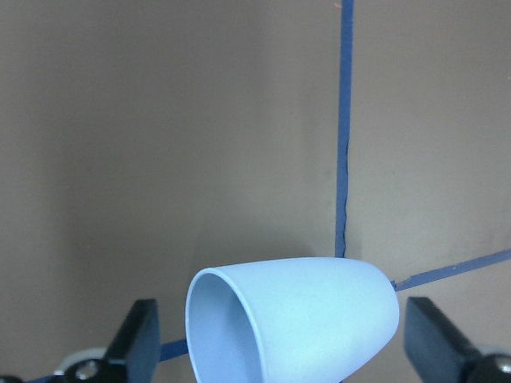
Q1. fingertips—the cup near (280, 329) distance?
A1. 2.2 cm

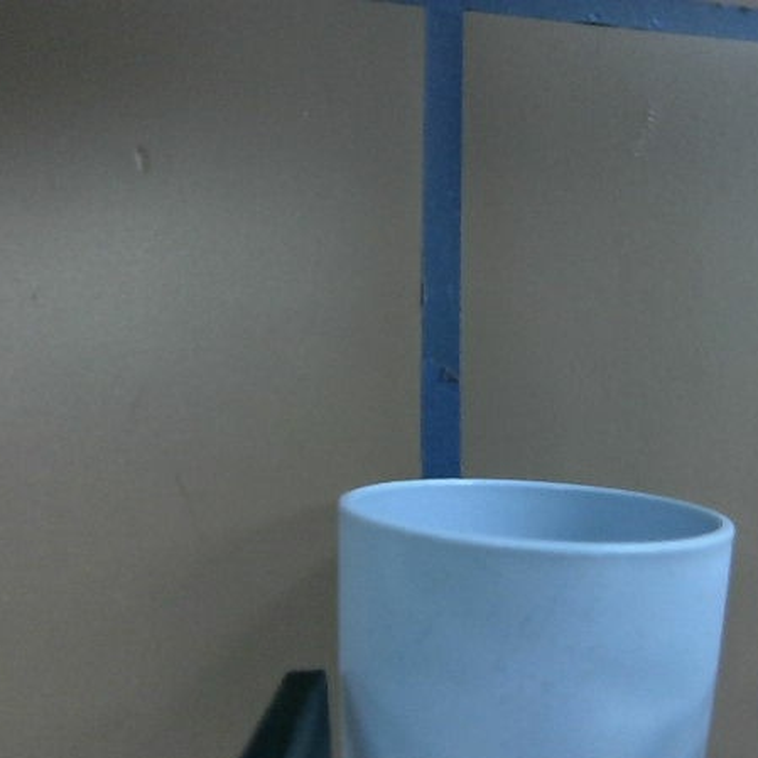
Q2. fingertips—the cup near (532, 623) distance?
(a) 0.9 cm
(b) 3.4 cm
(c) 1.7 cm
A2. b

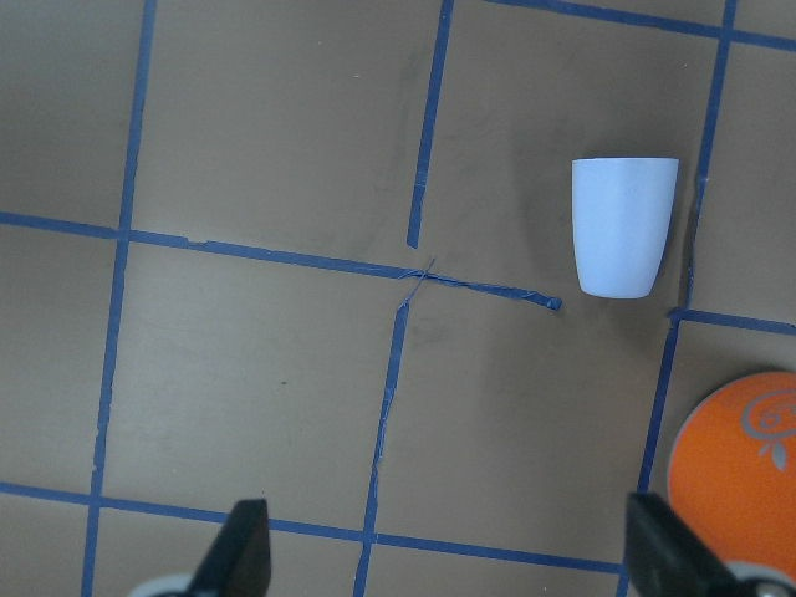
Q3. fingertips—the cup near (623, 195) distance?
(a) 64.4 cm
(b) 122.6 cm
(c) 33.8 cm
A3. c

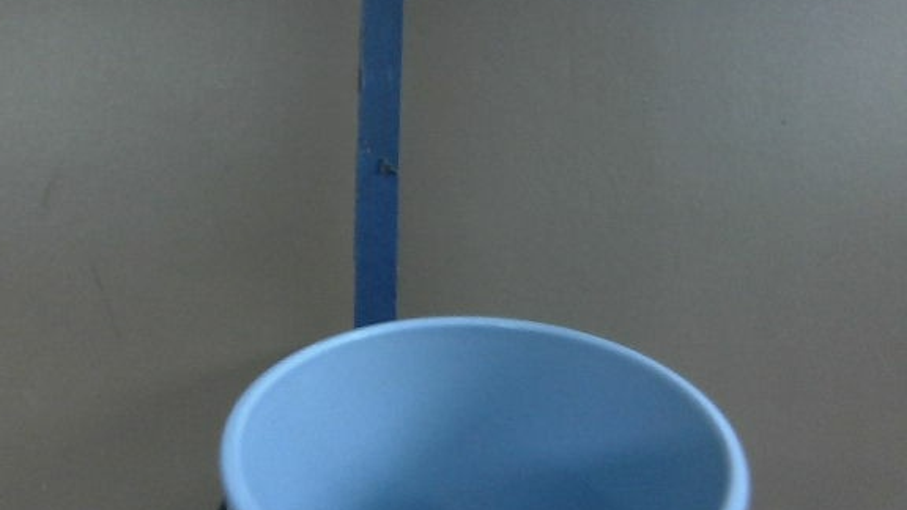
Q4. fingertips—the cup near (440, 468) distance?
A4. 1.7 cm

